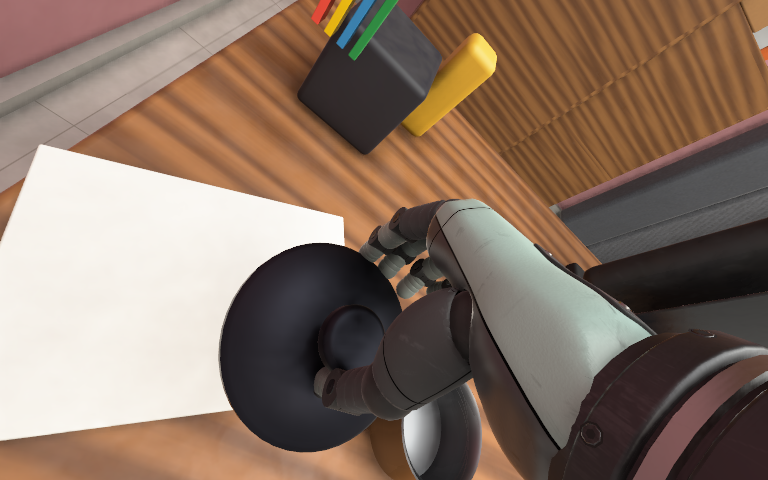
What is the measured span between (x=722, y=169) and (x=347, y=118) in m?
2.844

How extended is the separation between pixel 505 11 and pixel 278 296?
1.727 meters

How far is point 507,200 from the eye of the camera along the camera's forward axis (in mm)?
743

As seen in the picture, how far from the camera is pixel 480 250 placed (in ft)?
0.338

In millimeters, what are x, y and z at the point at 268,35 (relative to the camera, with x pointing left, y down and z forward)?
(166, -293, 463)

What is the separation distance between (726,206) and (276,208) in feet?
10.556

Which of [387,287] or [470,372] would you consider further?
[387,287]

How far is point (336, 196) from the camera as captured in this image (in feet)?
1.415

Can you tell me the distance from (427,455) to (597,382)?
0.376 m

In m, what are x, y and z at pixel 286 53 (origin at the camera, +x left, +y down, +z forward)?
(0.143, -0.273, 0.472)

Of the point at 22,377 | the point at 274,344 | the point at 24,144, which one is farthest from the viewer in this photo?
the point at 24,144

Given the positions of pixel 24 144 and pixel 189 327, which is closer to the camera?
pixel 189 327

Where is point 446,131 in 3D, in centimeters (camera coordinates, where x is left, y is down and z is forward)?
(-13.2, -23.0, 68.4)

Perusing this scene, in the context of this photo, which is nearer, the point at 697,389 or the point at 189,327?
the point at 697,389

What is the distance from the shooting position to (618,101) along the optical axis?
1576 millimetres

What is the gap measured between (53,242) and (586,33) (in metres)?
1.846

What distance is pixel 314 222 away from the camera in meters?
0.390

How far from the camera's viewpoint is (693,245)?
0.503 meters

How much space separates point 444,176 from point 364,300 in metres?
0.462

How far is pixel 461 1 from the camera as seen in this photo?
56.64 inches

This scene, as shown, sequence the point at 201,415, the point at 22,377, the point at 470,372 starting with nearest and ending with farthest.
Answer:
the point at 470,372 < the point at 22,377 < the point at 201,415

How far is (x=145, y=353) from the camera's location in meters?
0.250

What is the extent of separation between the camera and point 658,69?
56.63 inches
